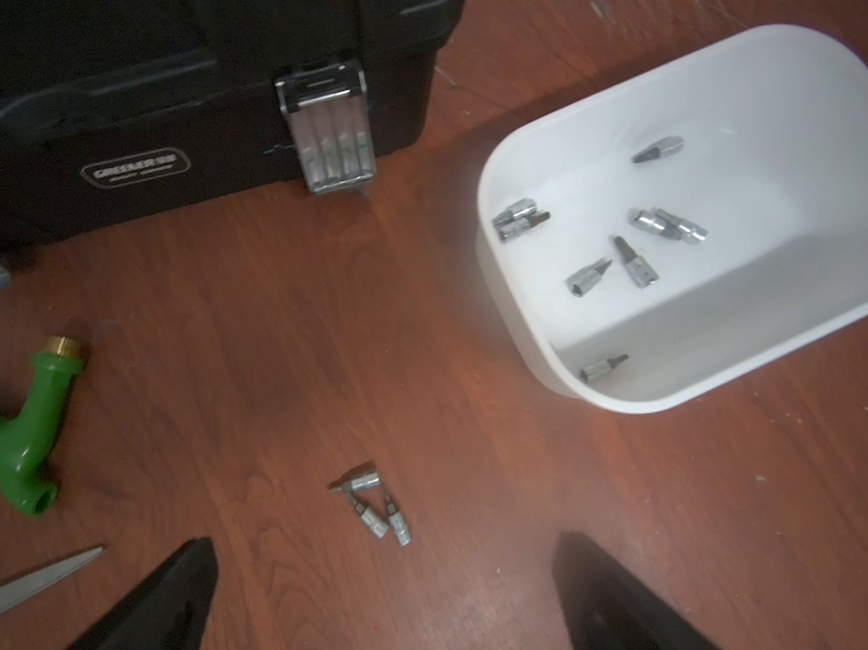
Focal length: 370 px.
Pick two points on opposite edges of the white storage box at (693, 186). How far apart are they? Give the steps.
Real size: about 16.8 cm
Edge pixels: (641, 75), (773, 358)
Size in the image = sqrt((773 - 641)^2 + (358 - 75)^2) = 312 px
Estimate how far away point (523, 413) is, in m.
0.252
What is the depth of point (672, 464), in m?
0.244
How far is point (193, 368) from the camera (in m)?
0.263
